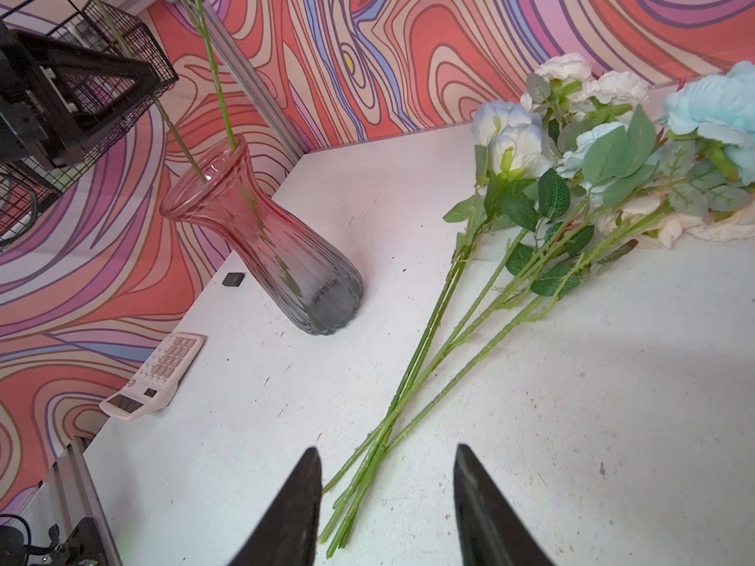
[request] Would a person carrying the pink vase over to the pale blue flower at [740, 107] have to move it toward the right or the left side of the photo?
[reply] Right
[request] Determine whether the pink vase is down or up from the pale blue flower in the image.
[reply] Down
